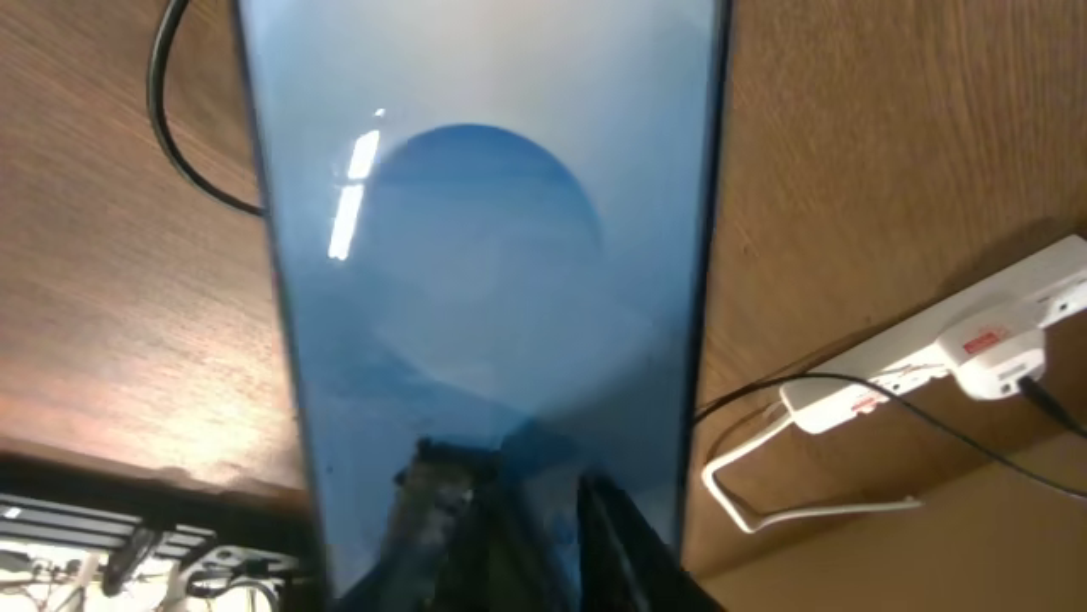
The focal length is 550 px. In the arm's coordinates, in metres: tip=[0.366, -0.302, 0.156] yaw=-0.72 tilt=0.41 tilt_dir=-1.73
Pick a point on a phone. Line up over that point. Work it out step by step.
Phone: pixel (488, 130)
Spot straight below the gripper: (539, 501)
Gap right in the image ≈ 0.000 m
Gap up in the image ≈ 0.053 m
Image right, in the arm's axes = (cos(yaw), sin(yaw)) = (cos(-0.72), sin(-0.72)) = (0.752, -0.659)
Image up, in the arm's axes = (-sin(yaw), cos(yaw)) = (0.659, 0.752)
Move = gap right × image right + gap up × image up = 0.000 × (0.752, -0.659) + 0.053 × (0.659, 0.752) = (0.035, 0.040) m
Target = tip + move = (0.366, -0.302) + (0.035, 0.040) = (0.401, -0.262) m
Distance to move = √(0.035² + 0.040²) = 0.053 m
Lined up before the move (within 0.02 m)? 0.053 ≥ 0.02, so no
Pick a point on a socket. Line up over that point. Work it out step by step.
Socket: pixel (901, 359)
Spot straight below the gripper: (539, 501)
Gap right in the image ≈ 0.280 m
Gap up in the image ≈ -0.198 m (measured parallel to the ground, though from here the point appears above the landing spot)
Image right, in the arm's axes = (cos(yaw), sin(yaw)) = (cos(-0.72), sin(-0.72)) = (0.752, -0.659)
Image up, in the arm's axes = (-sin(yaw), cos(yaw)) = (0.659, 0.752)
Move = gap right × image right + gap up × image up = 0.280 × (0.752, -0.659) + (-0.198) × (0.659, 0.752) = (0.080, -0.333) m
Target = tip + move = (0.366, -0.302) + (0.080, -0.333) = (0.446, -0.635) m
Distance to move = √(0.080² + (-0.333)²) = 0.342 m
Lined up before the move (within 0.02 m)? 0.342 ≥ 0.02, so no
